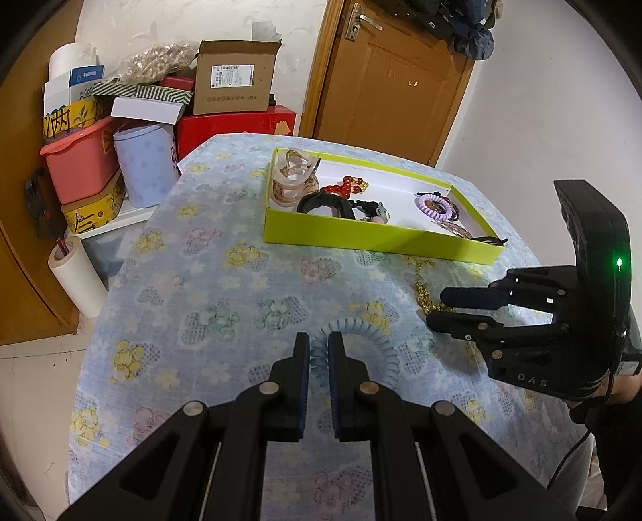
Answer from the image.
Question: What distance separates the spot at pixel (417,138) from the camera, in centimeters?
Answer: Roughly 112.4 cm.

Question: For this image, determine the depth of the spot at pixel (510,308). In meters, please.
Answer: 0.213 m.

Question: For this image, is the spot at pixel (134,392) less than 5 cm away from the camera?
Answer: no

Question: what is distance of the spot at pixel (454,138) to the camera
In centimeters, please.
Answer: I'd estimate 119.6 cm.

